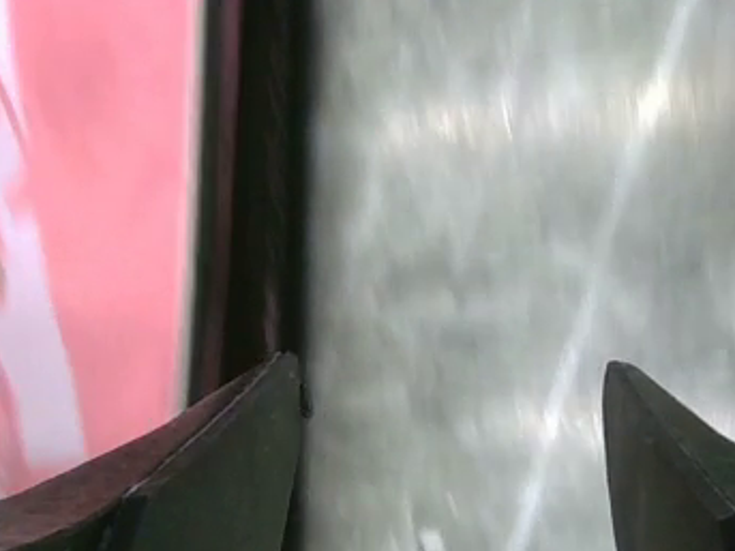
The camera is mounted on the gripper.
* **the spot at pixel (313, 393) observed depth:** 27.9cm.
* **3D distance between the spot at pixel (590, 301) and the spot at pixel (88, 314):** 15.7cm.
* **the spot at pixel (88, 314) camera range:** 27.7cm.
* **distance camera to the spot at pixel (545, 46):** 22.0cm.
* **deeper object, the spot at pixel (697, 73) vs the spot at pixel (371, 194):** The spot at pixel (371, 194).
